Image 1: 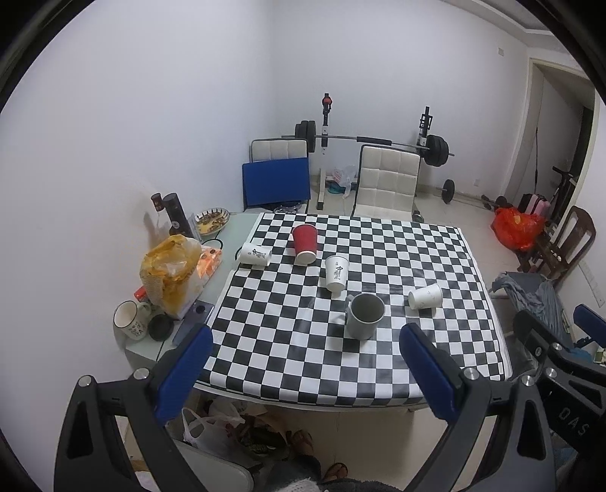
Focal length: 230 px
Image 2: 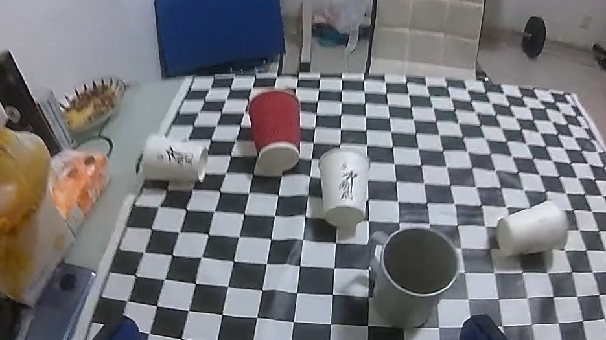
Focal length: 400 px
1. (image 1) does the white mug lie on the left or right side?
left
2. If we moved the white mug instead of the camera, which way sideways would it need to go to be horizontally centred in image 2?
left
